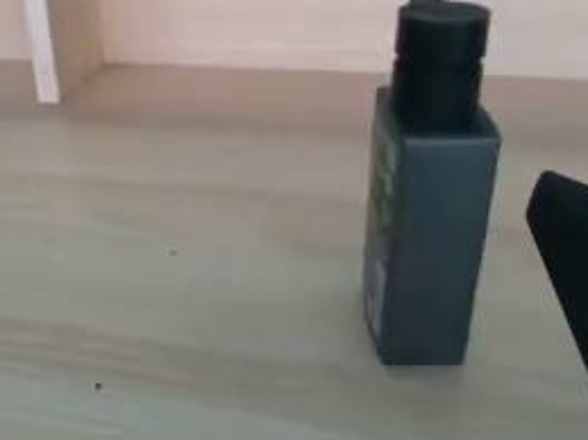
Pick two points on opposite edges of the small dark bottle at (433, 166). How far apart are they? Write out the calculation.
Real size ≈ 14.0 cm
Edge pixels: (417, 364), (447, 0)
Apparent size = √((447 - 417)² + (364 - 0)²) = 365 px
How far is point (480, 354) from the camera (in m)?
0.312
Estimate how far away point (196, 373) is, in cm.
31.0
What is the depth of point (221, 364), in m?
0.313
